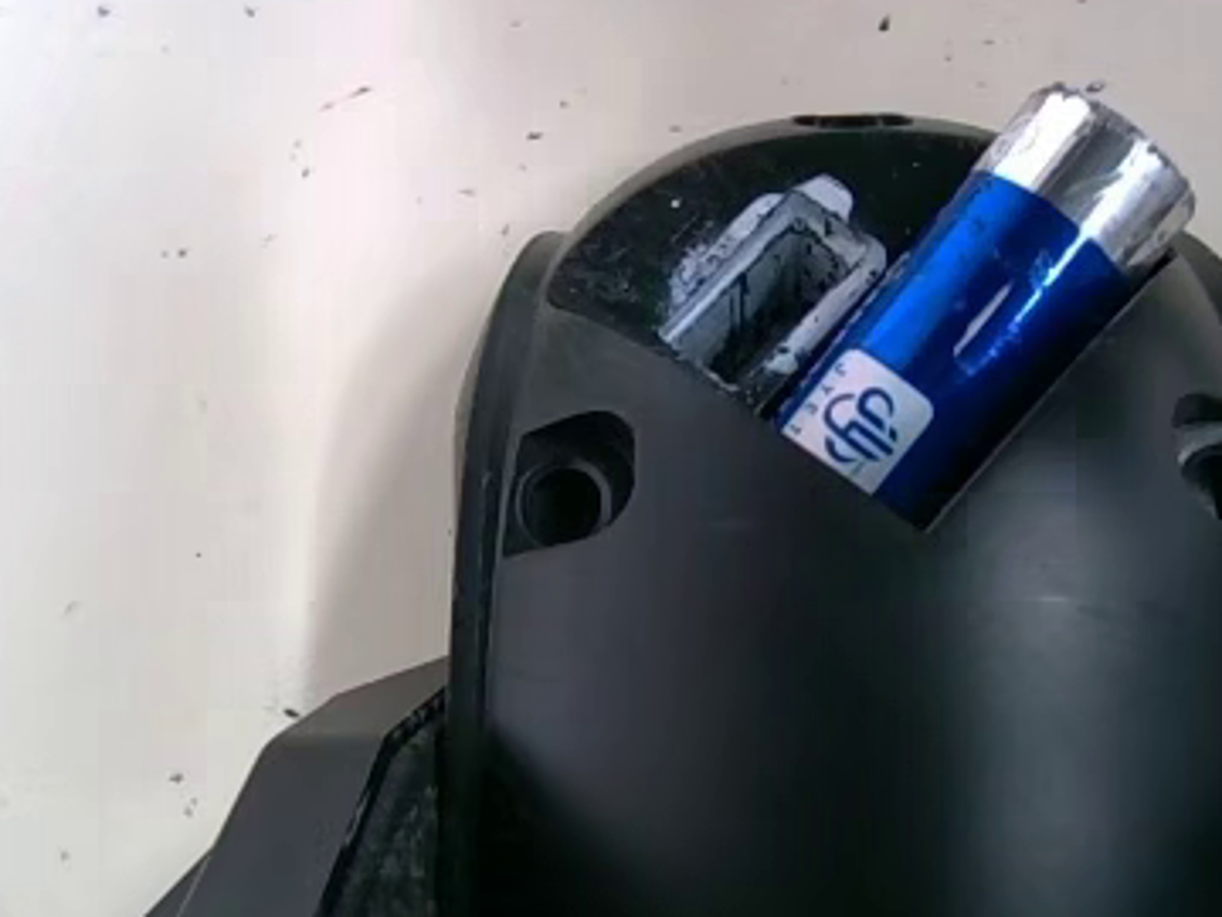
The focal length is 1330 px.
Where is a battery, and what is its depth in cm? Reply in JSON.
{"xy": [1070, 208], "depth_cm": 8.5}
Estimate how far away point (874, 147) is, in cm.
9.5
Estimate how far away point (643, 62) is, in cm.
12.4
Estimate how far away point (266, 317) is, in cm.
11.6
